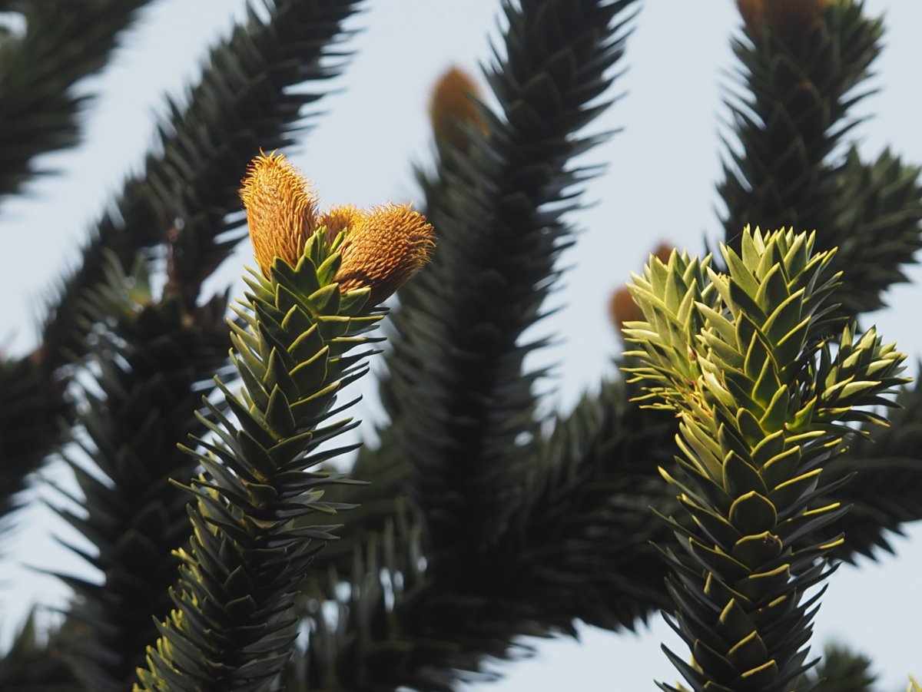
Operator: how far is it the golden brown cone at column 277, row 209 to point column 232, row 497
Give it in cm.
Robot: 25.4 cm
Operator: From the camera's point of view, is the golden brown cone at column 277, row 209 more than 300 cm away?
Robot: No
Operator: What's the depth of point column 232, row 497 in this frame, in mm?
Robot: 1448 mm
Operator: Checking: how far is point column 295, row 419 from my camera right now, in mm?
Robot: 1424 mm
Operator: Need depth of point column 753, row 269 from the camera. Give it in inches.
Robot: 56.4 in
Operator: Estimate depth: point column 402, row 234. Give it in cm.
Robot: 145.8 cm
